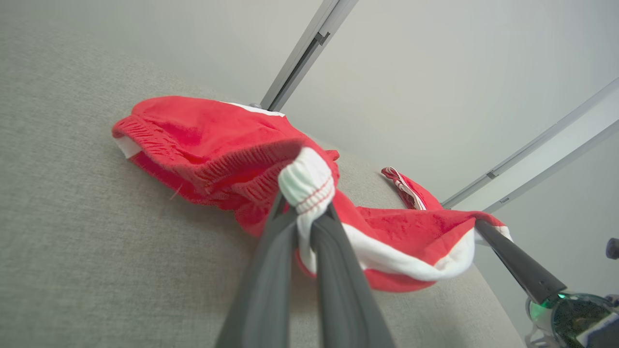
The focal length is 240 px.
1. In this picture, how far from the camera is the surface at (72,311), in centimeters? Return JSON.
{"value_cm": 11.3}
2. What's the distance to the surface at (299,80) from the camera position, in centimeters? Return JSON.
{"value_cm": 66.8}
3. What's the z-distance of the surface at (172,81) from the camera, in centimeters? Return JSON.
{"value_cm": 30.8}
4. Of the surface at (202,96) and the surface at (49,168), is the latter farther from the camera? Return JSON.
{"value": false}
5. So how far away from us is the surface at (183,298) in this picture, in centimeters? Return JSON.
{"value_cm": 14.7}
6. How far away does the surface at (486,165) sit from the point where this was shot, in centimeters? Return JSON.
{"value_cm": 109.8}
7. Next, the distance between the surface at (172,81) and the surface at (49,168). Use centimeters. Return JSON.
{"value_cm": 19.8}
